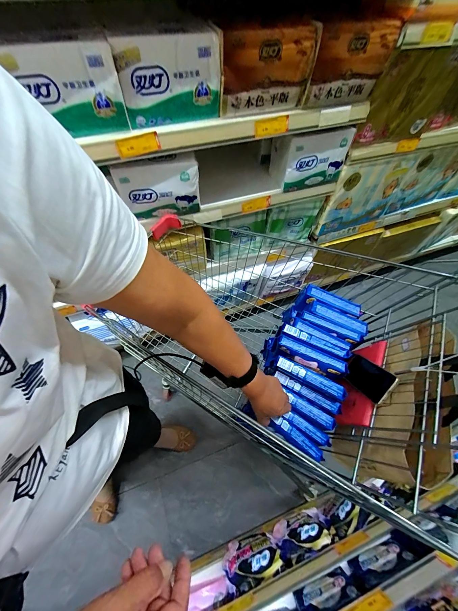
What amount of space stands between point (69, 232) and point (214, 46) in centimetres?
62.3

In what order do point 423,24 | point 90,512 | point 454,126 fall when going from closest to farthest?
point 423,24
point 454,126
point 90,512

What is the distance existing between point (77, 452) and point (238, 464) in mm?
963

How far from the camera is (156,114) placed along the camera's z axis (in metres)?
0.58

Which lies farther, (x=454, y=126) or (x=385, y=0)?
(x=454, y=126)

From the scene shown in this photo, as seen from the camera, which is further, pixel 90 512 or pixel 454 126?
pixel 90 512

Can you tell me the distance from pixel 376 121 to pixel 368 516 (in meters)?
1.17

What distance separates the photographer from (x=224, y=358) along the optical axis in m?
0.39

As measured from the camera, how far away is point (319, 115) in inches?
26.43

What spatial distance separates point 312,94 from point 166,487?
56.48 inches

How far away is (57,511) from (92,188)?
0.35m

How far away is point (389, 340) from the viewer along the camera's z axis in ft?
2.02

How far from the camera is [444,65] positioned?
65.8 cm

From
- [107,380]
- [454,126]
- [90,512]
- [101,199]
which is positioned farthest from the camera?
[90,512]

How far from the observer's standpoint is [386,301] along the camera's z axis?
69.9 centimetres

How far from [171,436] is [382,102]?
4.562ft

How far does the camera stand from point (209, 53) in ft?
1.74

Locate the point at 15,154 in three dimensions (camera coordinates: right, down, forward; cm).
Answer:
(-10.6, -7.5, 12.3)

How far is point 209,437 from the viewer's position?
1.13 m

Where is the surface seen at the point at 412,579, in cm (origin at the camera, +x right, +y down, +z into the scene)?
(35.1, 52.5, 47.4)

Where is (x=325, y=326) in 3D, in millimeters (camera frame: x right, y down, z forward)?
(269, 58, 694)

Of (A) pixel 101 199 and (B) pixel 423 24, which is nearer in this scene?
(A) pixel 101 199

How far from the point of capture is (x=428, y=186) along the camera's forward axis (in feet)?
3.56
